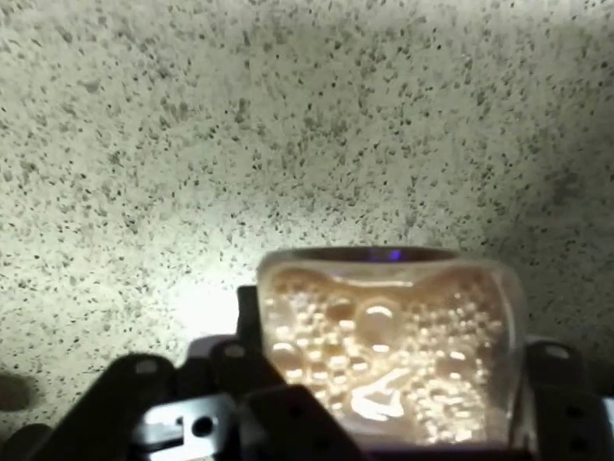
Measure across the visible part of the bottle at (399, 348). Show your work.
Real size ~ 5.9 cm
Endpoints: (264, 350), (523, 348)
Apparent size = sqrt((523 - 264)**2 + (350 - 348)**2) = 259 px
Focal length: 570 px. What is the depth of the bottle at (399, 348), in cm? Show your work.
Distance = focal length * real size / apparent size = 570 * 5.9 / 259 = 13.0 cm
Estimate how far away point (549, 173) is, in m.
0.323
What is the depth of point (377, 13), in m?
0.290
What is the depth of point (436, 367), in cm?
13.3
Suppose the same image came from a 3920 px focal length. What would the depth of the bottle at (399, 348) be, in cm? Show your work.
Distance = focal length * real size / apparent size = 3920 * 5.9 / 259 = 89.3 cm
